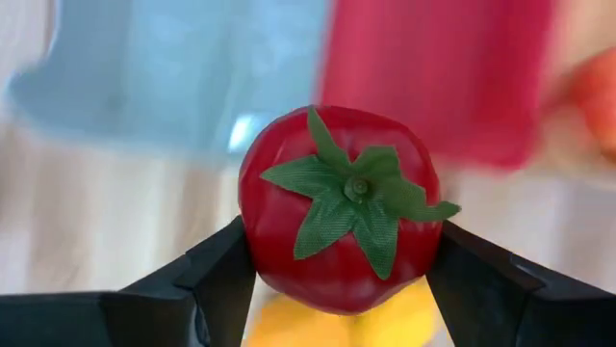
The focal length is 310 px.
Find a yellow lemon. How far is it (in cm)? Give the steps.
Pixel: (292, 326)
Edges: (258, 320), (352, 320)
Apparent span = 352 − 258 = 94 px
Real span ≈ 6.3 cm
Distance = focal length × real span ÷ apparent span = 310 × 6.3 ÷ 94 = 20.8 cm
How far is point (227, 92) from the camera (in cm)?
22.2
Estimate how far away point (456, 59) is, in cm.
23.1
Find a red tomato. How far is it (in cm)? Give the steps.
Pixel: (330, 280)
Edges: (288, 114), (389, 296)
Apparent span = √((389 − 288)² + (296 − 114)²) = 208 px
Real span ≈ 5.7 cm
Distance = focal length × real span ÷ apparent span = 310 × 5.7 ÷ 208 = 8.5 cm
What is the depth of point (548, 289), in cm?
5.8
